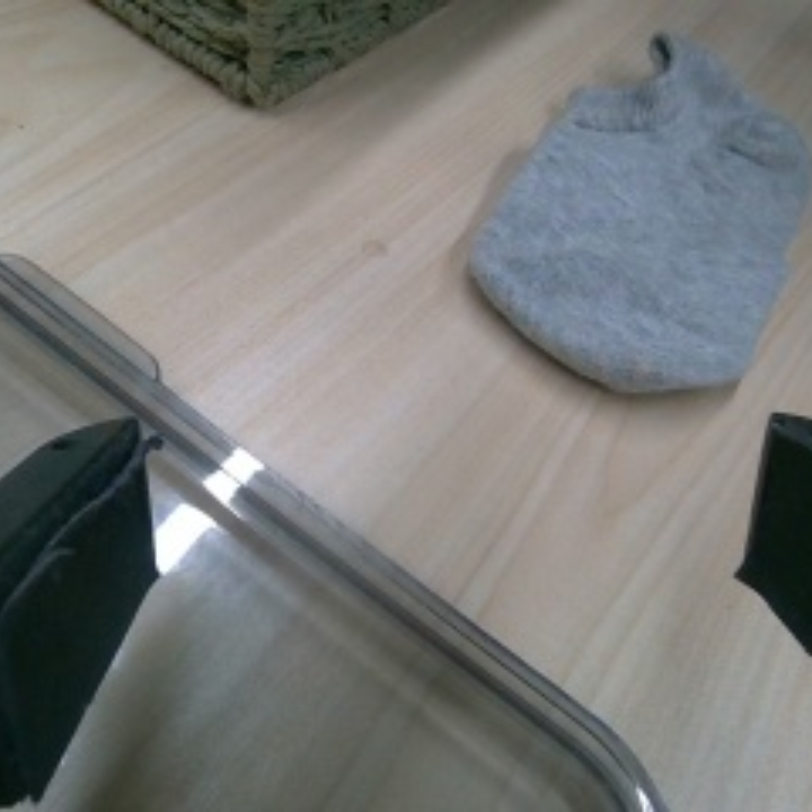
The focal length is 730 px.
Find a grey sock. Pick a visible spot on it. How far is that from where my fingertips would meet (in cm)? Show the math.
Where the fingertips would meet: pixel (446, 447), depth: about 11.2 cm
Grey sock: pixel (634, 235), depth: about 20.5 cm
Forward = object depth - fingertip depth = 20.5 - 11.2 = 9.3 cm
Right of the fingertips: about 6.2 cm
Down from the fingertips: about -5.4 cm
Distance = sqrt(forward^2 + right^2 + down^2) = sqrt(9.3^2 + 6.2^2 + (-5.4)^2) = 12.4 cm
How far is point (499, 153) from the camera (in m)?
0.210
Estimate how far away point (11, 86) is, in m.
0.181
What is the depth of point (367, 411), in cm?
15.4
